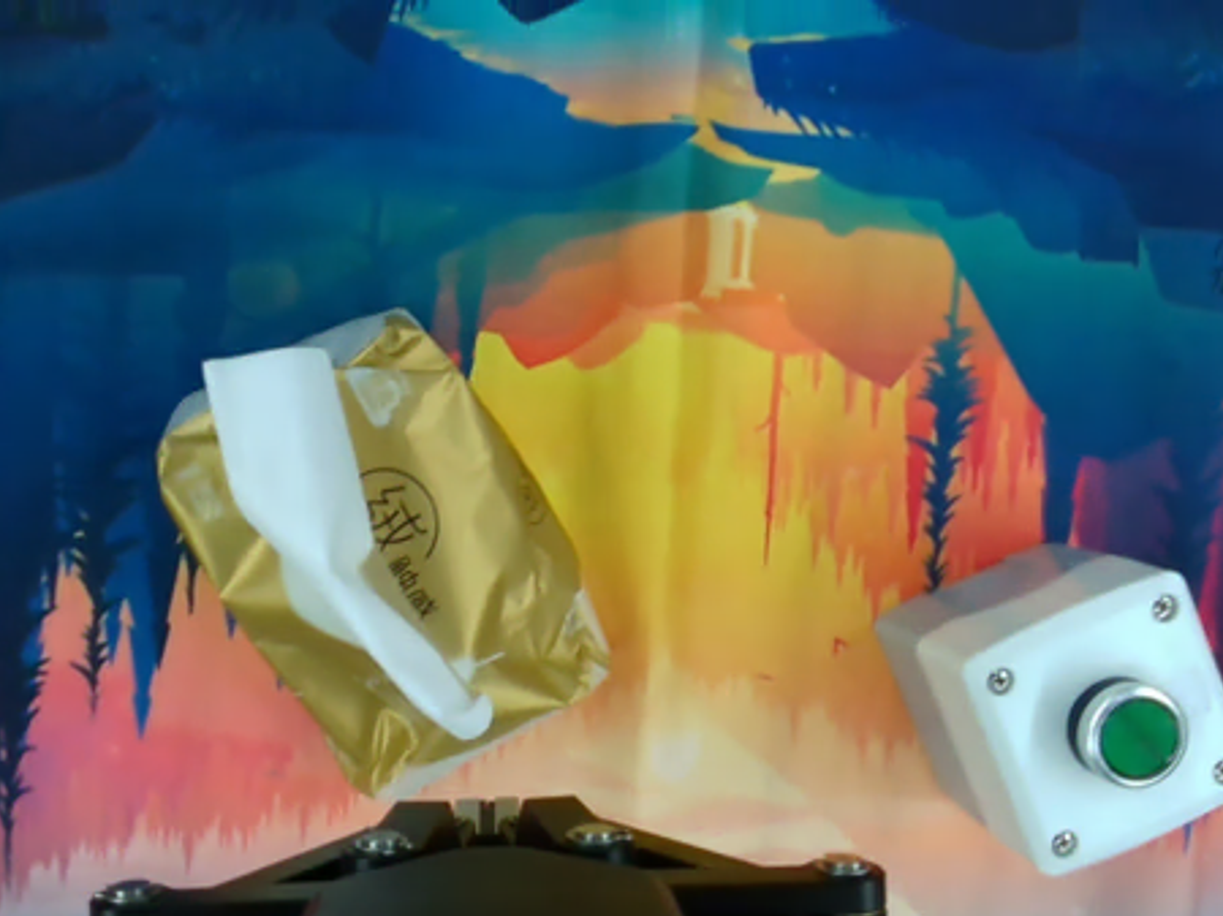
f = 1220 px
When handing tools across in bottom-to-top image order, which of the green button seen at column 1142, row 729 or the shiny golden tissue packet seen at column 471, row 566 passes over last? The shiny golden tissue packet.
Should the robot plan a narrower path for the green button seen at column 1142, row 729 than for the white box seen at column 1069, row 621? Yes.
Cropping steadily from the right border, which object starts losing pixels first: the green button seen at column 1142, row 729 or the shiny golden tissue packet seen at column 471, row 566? The green button.
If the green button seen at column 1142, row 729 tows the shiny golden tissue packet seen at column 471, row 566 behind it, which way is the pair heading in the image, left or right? Right.
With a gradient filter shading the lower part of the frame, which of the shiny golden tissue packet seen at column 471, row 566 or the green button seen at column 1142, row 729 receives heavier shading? The green button.
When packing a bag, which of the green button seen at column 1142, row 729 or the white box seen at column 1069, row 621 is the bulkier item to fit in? The white box.
